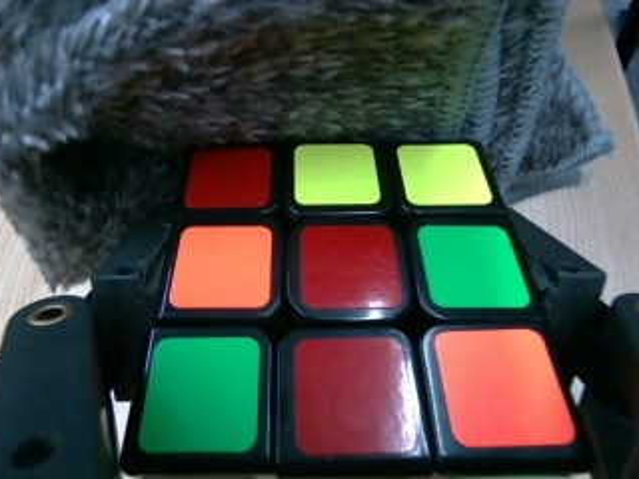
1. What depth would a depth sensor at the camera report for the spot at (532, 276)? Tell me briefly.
Roughly 7.6 centimeters from the viewpoint.
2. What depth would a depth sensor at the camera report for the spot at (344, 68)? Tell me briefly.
Roughly 9.5 centimeters from the viewpoint.
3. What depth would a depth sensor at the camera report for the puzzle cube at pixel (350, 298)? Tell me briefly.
Roughly 7.3 centimeters from the viewpoint.
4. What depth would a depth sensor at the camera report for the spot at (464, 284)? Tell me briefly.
Roughly 7.4 centimeters from the viewpoint.
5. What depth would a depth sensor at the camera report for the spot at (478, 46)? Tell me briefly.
Roughly 9.6 centimeters from the viewpoint.
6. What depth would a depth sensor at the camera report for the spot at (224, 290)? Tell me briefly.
Roughly 7.3 centimeters from the viewpoint.
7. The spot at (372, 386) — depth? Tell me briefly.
I'd estimate 6.3 centimeters.
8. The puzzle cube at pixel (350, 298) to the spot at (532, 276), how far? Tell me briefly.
Straight line: 3.2 centimeters.
